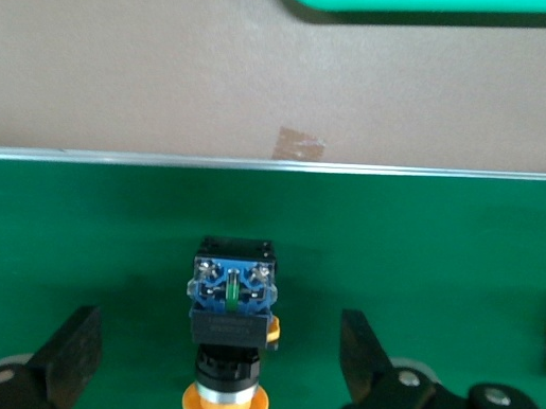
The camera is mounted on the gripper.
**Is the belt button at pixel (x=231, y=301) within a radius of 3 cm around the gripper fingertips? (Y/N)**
Y.

